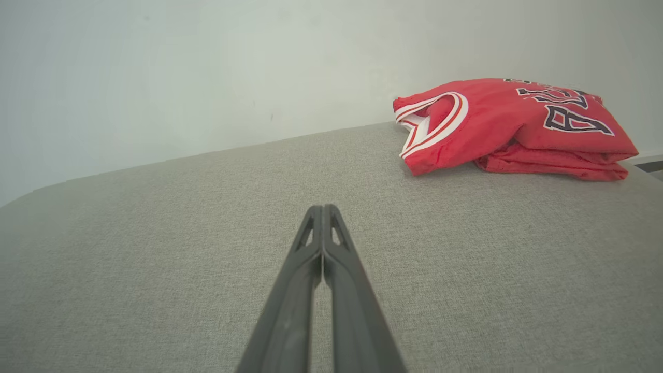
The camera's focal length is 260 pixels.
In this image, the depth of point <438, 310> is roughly 0.171 m.
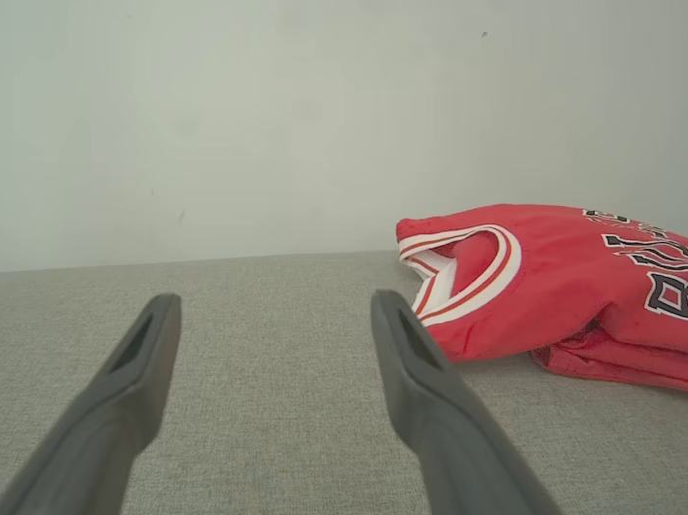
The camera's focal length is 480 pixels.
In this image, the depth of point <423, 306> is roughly 0.327 m.
